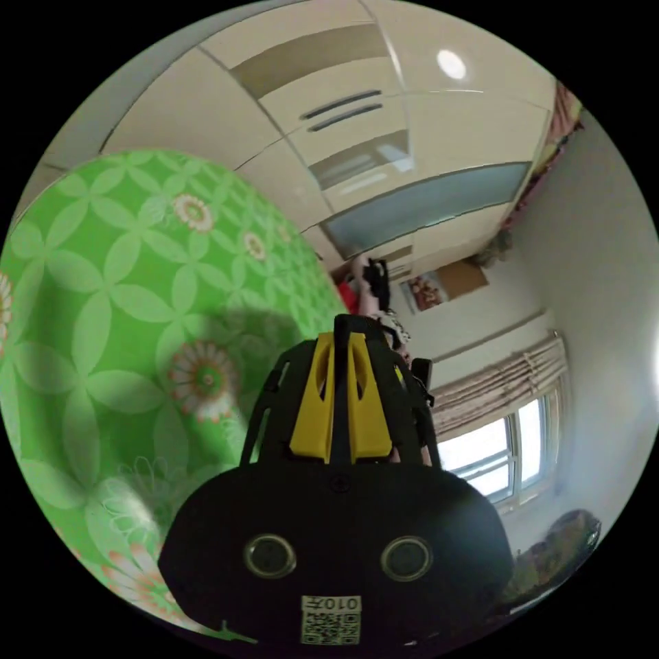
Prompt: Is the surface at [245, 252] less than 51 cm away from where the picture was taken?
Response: Yes.

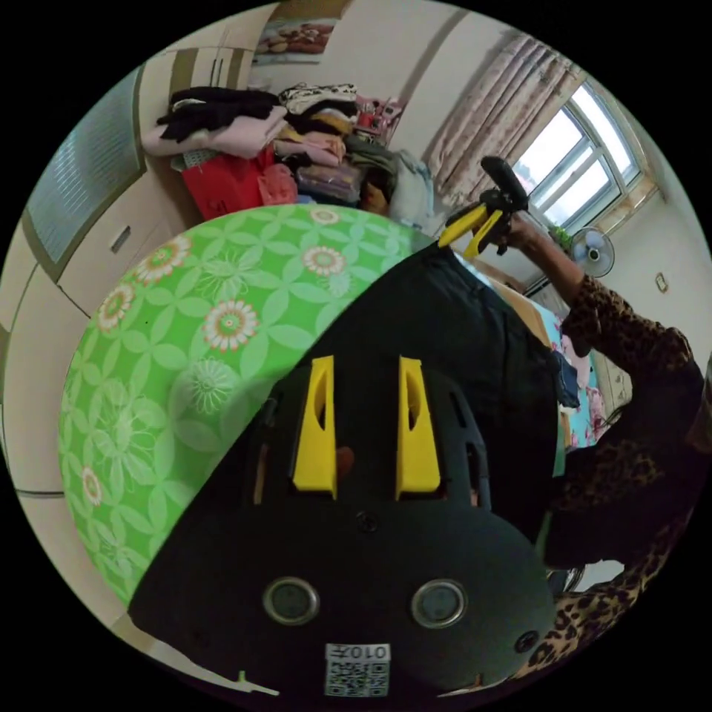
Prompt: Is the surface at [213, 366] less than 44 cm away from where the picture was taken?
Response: Yes.

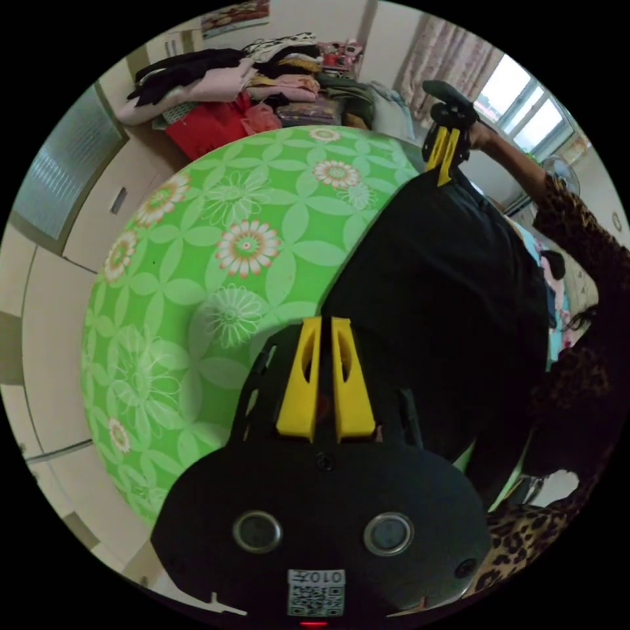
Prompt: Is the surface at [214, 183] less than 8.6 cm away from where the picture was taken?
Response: No.

